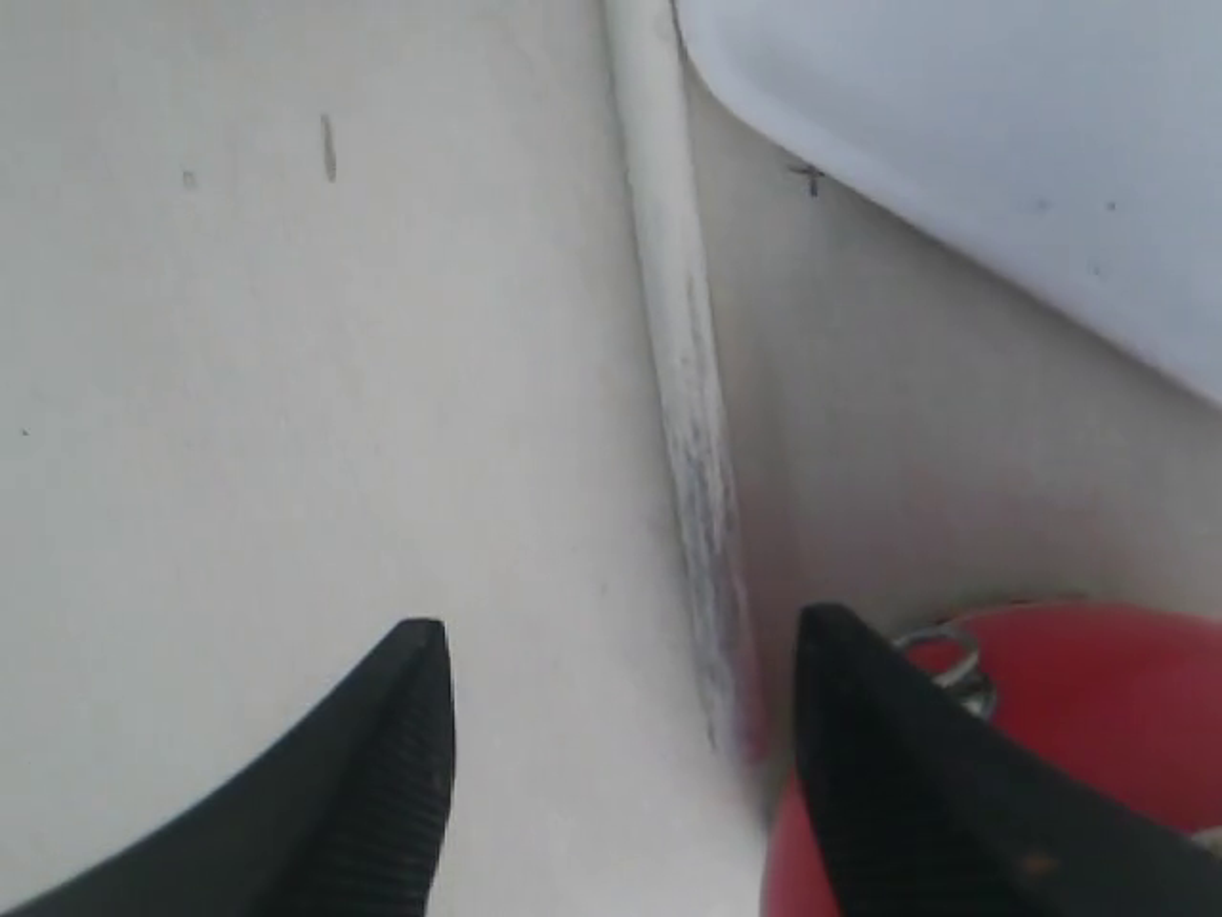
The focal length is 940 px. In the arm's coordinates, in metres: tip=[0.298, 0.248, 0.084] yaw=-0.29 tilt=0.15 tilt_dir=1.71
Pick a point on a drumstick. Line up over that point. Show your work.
Drumstick: pixel (682, 400)
Spot straight below the gripper: (635, 466)
Offset right in the picture ≈ 0.009 m
Offset up in the picture ≈ 0.018 m
Picture right, in the arm's axes = (cos(yaw), sin(yaw)) = (cos(-0.29), sin(-0.29)) = (0.958, -0.286)
Picture up, in the arm's axes = (-sin(yaw), cos(yaw)) = (0.286, 0.958)
Move = offset right × picture right + offset up × picture up = 0.009 × (0.958, -0.286) + 0.018 × (0.286, 0.958) = (0.014, 0.015) m
Goal = tip + move = (0.298, 0.248) + (0.014, 0.015) = (0.312, 0.263) m
Length of the move = √(0.014² + 0.015²) = 0.021 m
Lined up before moving (within 0.02 m)? 0.021 ≥ 0.02, so no
